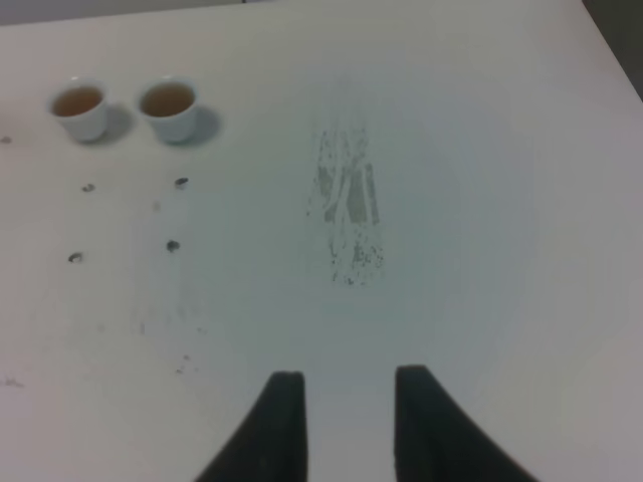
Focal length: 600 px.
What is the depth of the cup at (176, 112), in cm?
49.7
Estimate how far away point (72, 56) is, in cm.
63.1
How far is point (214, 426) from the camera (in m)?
0.368
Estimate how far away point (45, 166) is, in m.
0.525
